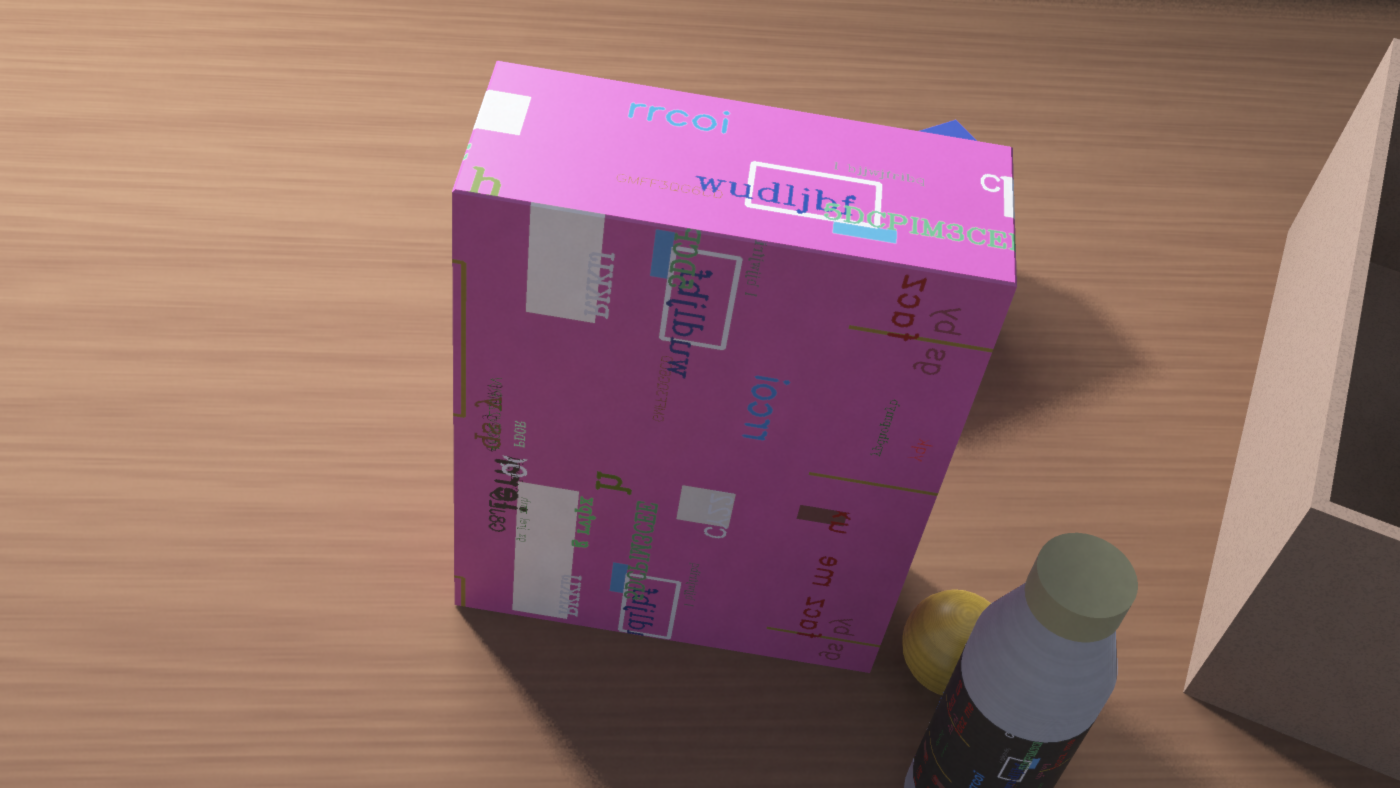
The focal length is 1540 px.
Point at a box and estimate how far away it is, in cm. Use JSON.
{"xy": [712, 359], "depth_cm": 46.6}
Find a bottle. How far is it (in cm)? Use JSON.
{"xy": [1031, 673], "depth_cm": 46.0}
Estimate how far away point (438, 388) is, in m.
0.654
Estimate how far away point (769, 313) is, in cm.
44.9
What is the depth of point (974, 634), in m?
0.482
